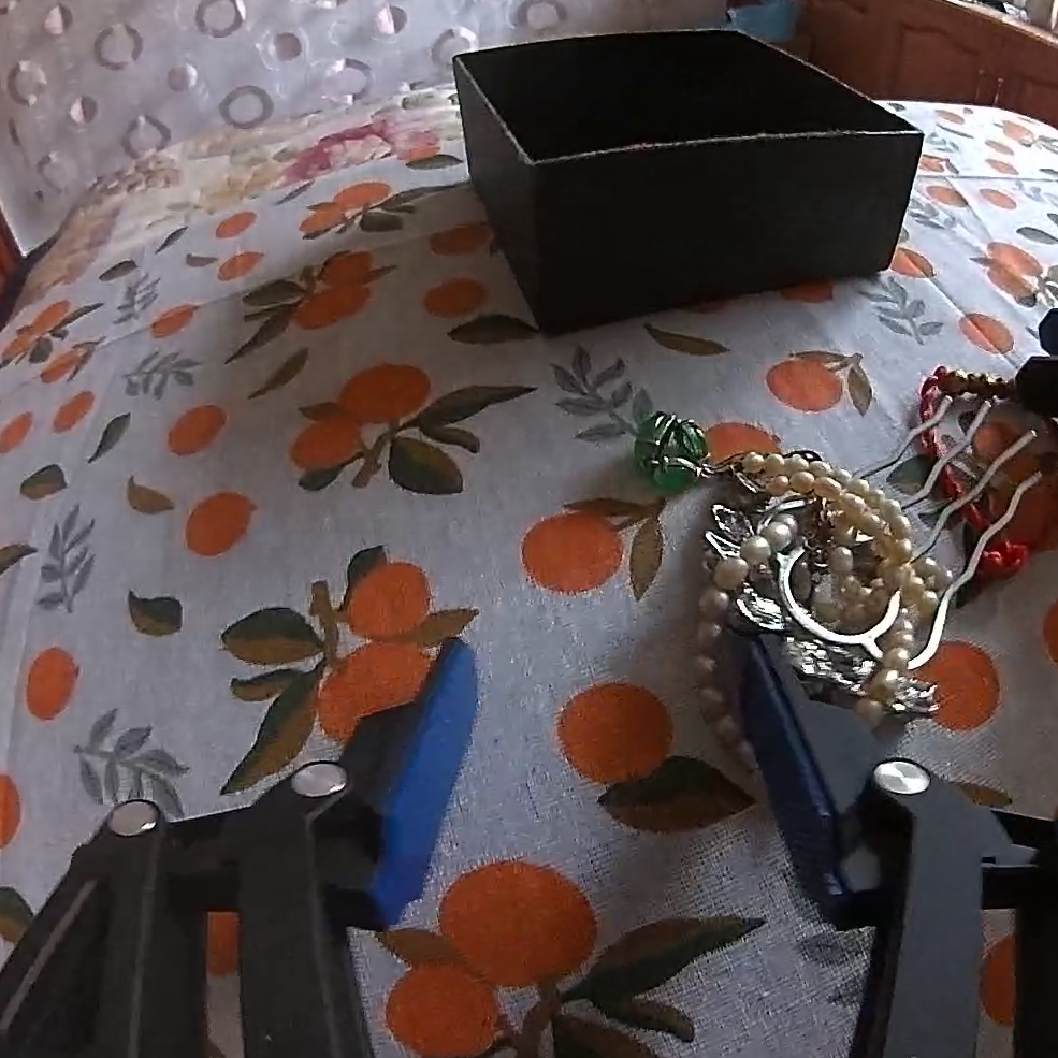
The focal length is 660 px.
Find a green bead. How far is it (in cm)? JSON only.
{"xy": [669, 445], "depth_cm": 15.5}
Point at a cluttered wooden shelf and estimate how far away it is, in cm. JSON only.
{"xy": [989, 15], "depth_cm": 99.8}
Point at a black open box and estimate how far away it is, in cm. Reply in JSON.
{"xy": [689, 187], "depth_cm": 16.1}
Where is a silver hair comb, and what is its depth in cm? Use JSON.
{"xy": [828, 584], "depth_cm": 12.3}
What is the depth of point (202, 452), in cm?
16.5
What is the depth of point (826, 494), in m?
0.130
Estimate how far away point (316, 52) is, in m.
1.464
